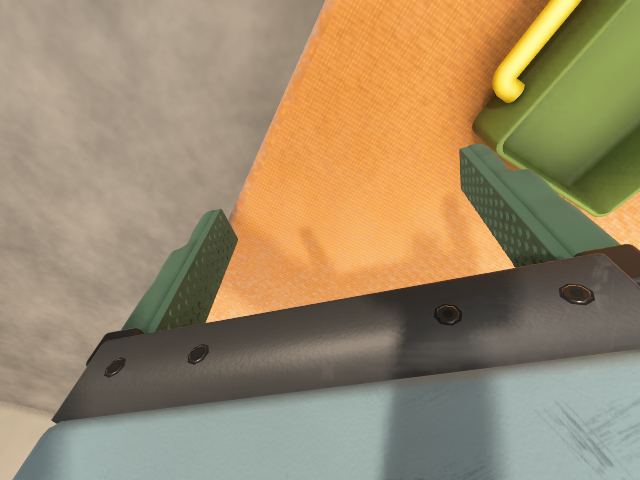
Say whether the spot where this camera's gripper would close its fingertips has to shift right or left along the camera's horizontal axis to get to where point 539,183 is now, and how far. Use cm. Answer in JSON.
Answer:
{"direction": "right", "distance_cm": 6.0}

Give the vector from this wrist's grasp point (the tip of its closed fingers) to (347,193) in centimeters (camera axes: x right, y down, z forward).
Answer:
(1.4, -1.8, 10.5)

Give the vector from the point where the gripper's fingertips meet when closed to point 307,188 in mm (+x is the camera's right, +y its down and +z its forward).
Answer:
(-18, -21, 104)

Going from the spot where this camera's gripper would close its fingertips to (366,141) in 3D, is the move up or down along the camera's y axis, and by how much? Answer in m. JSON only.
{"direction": "up", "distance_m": 0.051}

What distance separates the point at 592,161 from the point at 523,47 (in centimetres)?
11.8

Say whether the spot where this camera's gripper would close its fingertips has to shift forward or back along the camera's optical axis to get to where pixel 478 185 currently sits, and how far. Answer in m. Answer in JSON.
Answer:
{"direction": "back", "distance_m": 0.031}

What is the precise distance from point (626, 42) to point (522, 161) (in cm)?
8.3

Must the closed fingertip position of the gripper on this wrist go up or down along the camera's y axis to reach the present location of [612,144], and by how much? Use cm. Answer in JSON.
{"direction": "up", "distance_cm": 4.7}

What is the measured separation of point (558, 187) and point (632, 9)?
10.2 cm

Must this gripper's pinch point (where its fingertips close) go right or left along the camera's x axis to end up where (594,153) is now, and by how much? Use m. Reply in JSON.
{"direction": "right", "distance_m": 0.188}

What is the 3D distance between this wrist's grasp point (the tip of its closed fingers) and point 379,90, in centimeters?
10.3

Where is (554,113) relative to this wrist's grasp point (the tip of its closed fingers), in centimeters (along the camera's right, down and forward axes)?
(14.8, -6.5, 6.2)

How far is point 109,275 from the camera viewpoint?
1348 millimetres

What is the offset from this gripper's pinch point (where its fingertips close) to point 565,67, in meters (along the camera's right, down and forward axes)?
(0.115, -0.067, 0.010)

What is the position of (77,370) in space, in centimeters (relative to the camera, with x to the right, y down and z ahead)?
(-135.8, 73.1, 179.5)

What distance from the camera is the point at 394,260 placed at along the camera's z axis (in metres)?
0.296

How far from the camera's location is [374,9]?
18.5 cm

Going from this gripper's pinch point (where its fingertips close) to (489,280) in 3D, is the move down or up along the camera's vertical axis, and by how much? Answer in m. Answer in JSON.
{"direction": "down", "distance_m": 0.027}

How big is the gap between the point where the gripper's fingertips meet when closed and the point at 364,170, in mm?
102

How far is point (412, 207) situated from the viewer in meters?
0.262
